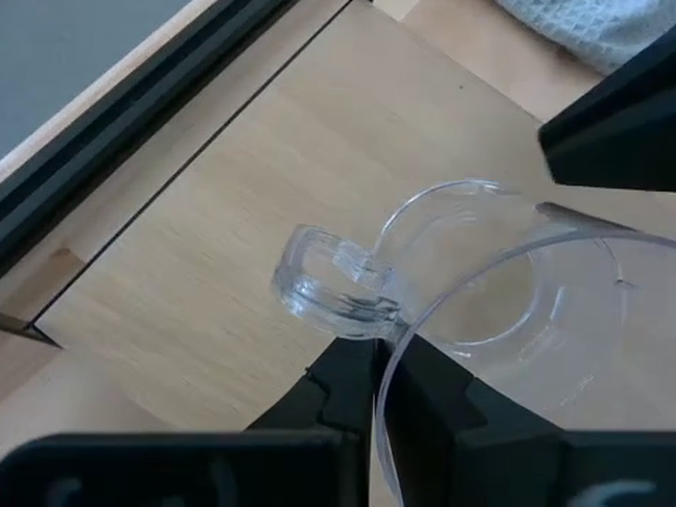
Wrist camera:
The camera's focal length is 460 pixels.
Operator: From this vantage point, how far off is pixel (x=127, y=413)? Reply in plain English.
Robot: Pixel (x=127, y=413) is at a depth of 0.19 metres.
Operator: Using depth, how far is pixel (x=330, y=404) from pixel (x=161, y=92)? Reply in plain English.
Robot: In the real scene, pixel (x=330, y=404) and pixel (x=161, y=92) are separated by 0.20 metres, point to point.
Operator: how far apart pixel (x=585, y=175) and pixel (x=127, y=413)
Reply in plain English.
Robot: Pixel (x=127, y=413) lies at a distance from pixel (x=585, y=175) of about 0.19 metres.
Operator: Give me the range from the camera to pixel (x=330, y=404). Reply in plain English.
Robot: The z-distance from the camera to pixel (x=330, y=404) is 0.06 metres.
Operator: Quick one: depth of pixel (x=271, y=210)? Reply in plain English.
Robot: Along the camera's viewing axis, pixel (x=271, y=210) is 0.18 metres out.
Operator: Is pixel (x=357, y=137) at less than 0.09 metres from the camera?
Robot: no
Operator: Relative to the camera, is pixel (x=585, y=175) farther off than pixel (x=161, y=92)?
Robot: no
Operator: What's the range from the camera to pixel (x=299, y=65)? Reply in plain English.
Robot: The range from the camera to pixel (x=299, y=65) is 0.20 metres.
